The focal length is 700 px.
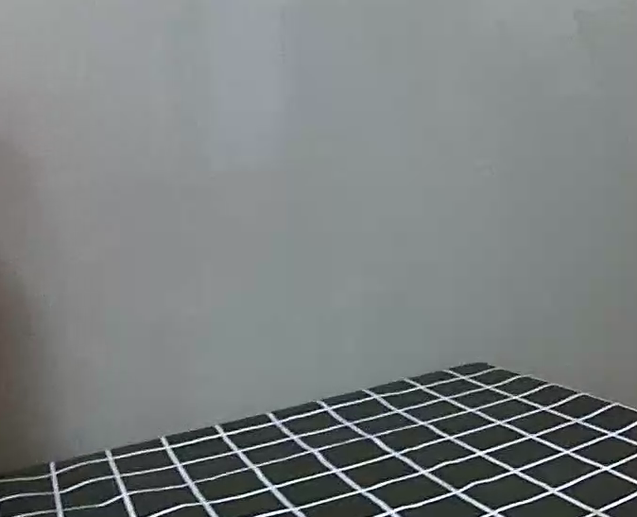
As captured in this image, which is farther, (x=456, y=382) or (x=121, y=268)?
(x=456, y=382)

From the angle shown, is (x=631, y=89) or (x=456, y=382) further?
(x=631, y=89)

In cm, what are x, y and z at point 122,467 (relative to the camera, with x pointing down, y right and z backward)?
(15.3, -14.6, -49.8)

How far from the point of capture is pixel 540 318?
0.735 m

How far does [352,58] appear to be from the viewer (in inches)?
25.18

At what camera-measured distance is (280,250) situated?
2.015 ft

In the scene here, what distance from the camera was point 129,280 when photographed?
56.1cm

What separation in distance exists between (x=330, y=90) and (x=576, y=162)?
0.999 ft

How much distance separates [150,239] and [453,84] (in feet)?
1.093

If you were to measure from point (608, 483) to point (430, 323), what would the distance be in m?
0.300

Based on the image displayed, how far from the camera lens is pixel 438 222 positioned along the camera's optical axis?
0.680 m

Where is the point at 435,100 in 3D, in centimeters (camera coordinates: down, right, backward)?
(-15.6, 11.3, -67.7)

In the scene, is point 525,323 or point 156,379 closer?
point 156,379

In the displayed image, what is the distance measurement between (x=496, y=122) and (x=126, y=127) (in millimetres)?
369

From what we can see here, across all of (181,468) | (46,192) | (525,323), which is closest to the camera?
(181,468)

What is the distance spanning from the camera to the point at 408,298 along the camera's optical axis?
66.7cm

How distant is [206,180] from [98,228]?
0.321 ft

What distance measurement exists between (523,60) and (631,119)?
0.178 metres

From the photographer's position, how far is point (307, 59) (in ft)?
2.044

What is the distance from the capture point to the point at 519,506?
382 mm

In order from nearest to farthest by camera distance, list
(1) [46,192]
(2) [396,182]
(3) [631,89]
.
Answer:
(1) [46,192] → (2) [396,182] → (3) [631,89]

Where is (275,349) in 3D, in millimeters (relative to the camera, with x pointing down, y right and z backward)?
(79, -37, -614)

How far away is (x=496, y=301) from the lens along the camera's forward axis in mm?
711
